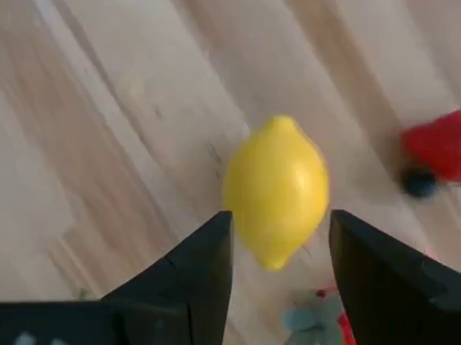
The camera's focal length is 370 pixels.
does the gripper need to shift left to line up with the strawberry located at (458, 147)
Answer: No.
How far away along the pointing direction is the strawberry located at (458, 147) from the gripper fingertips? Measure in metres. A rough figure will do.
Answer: 0.04 m.
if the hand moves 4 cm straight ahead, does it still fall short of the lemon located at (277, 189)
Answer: No.
